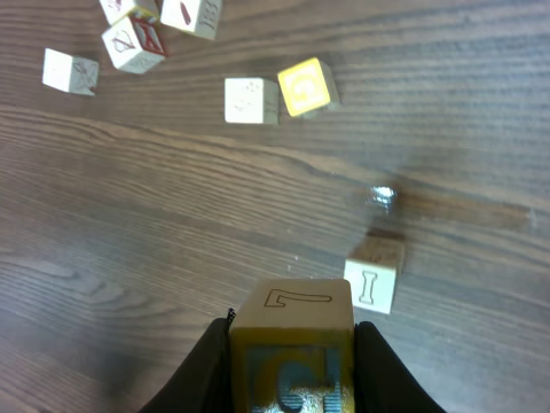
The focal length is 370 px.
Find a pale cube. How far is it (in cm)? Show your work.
Position in the image: (134, 46)
Edge pixels: (111, 57), (157, 34)
Apparent size = √((157 - 111)² + (57 - 34)²) = 51 px
Actual size ≈ 4.1 cm
Distance from the camera = focal length · actual size / apparent size = 370 · 4.1 / 51 = 29.7 cm
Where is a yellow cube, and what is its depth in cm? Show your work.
Position in the image: (305, 79)
Edge pixels: (283, 96), (332, 79)
Apparent size = √((332 - 283)² + (96 - 79)²) = 52 px
Actual size ≈ 3.4 cm
Distance from the camera = focal length · actual size / apparent size = 370 · 3.4 / 52 = 24.2 cm
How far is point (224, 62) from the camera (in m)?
0.294
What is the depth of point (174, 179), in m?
0.328
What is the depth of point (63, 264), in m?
0.394
